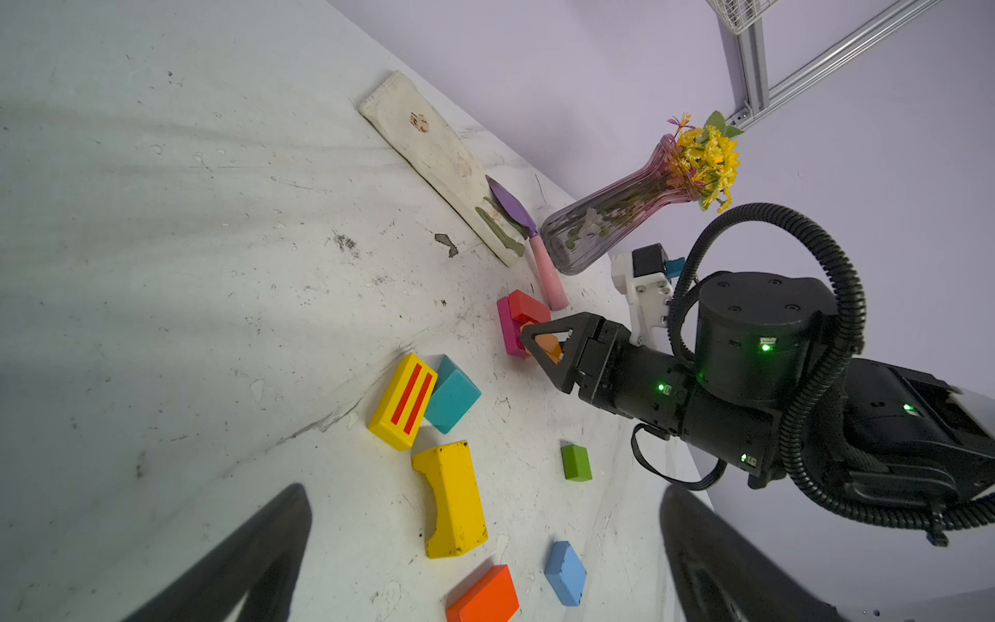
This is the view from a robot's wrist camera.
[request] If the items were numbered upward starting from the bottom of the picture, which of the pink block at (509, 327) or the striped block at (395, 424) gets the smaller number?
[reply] The striped block
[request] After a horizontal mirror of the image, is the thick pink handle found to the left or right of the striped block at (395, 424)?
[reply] Left
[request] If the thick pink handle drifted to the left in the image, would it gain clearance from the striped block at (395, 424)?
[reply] No
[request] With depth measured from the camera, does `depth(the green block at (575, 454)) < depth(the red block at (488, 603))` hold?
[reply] No
